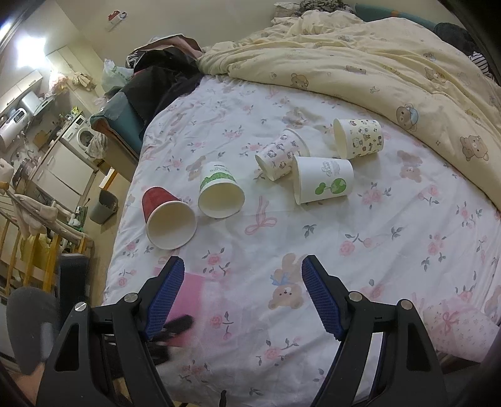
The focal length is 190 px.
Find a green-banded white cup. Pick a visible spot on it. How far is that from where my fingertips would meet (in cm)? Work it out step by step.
Where the fingertips would meet: pixel (244, 261), depth ≈ 12.9 cm
Green-banded white cup: pixel (220, 194), depth ≈ 28.7 cm
Ahead = object depth − fingertip depth = 28.7 − 12.9 = 15.8 cm
Right of the fingertips ≈ -3.4 cm
Down from the fingertips ≈ -5.7 cm
Distance = √(ahead² + right² + down²) = √(15.8² + (-3.4)² + (-5.7)²) = 17.1 cm
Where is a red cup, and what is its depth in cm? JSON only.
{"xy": [165, 215], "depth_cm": 28.1}
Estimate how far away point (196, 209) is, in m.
0.350
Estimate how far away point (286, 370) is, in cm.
15.7
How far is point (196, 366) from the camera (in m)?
0.186
